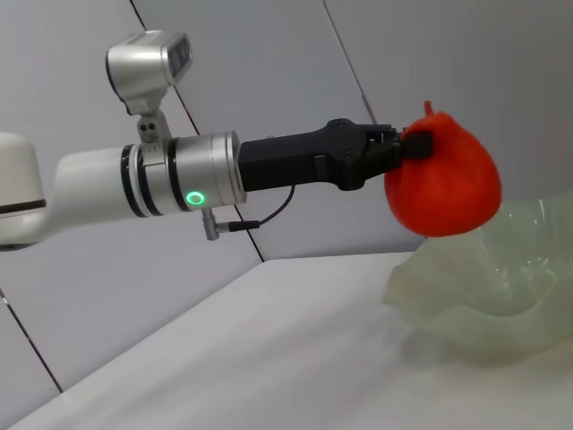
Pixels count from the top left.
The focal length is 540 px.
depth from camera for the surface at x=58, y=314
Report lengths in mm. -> 816mm.
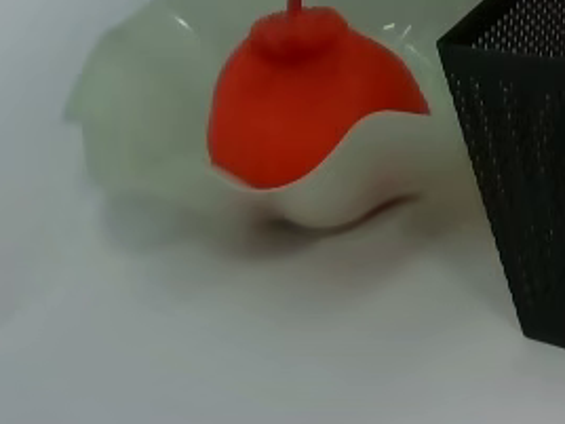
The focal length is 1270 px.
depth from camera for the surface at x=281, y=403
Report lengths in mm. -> 417mm.
